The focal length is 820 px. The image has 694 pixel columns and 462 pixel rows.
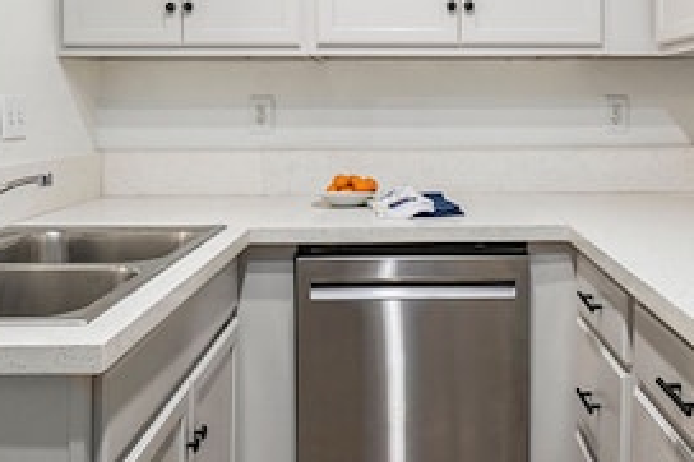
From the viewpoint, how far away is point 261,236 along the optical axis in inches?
82.2

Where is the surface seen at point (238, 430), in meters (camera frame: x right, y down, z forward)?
(-0.26, 0.48, 2.18)

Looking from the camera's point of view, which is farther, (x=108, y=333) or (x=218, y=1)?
(x=218, y=1)

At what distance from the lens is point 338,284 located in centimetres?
210

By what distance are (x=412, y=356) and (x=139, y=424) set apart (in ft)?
2.79

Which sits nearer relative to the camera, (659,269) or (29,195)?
(659,269)

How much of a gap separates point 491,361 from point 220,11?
1284 millimetres

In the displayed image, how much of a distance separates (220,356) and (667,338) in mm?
1017

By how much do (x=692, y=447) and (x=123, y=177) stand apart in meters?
2.05

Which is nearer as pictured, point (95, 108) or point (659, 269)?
point (659, 269)

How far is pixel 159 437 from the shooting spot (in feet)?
4.92

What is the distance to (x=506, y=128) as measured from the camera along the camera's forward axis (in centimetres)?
272

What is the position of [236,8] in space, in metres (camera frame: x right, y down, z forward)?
(-0.33, -0.68, 2.44)

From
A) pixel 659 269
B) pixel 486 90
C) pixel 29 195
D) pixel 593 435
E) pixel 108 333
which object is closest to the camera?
pixel 108 333

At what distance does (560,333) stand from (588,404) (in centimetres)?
21

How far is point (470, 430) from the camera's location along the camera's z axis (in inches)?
83.8

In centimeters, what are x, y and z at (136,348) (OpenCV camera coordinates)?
(-33, 18, 138)

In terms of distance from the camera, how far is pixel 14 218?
2215 mm

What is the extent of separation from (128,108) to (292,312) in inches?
41.9

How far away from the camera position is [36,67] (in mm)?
2346

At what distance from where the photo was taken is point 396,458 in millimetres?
2145

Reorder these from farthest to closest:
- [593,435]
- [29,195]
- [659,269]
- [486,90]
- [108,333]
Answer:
[486,90] → [29,195] → [593,435] → [659,269] → [108,333]

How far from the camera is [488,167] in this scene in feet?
8.91
